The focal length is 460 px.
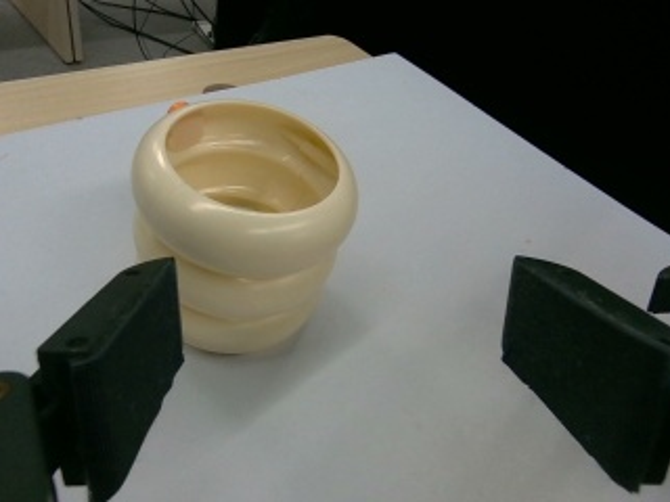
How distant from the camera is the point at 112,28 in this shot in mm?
1811

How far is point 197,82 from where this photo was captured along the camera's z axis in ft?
1.500

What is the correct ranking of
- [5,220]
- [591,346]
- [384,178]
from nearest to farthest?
[591,346]
[5,220]
[384,178]

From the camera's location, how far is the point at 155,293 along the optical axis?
0.264 feet

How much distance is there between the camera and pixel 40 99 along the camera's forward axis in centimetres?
37.3

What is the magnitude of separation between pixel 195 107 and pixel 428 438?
0.209 meters

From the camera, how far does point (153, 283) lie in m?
0.081

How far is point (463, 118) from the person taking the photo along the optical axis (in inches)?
20.35

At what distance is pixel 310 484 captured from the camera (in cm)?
21.5

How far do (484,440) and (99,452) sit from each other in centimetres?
23.9

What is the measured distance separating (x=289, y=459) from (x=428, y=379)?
9.8 centimetres

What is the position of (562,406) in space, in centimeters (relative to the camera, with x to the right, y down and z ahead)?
(4.1, 2.8, 8.5)

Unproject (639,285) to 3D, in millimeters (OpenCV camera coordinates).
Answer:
(255, 29, 395)

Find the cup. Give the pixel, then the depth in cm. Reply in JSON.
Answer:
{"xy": [243, 220], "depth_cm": 17.7}

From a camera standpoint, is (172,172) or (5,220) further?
(5,220)

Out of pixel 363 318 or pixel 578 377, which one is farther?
pixel 363 318

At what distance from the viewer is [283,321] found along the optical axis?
228 mm

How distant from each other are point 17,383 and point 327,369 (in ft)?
0.682
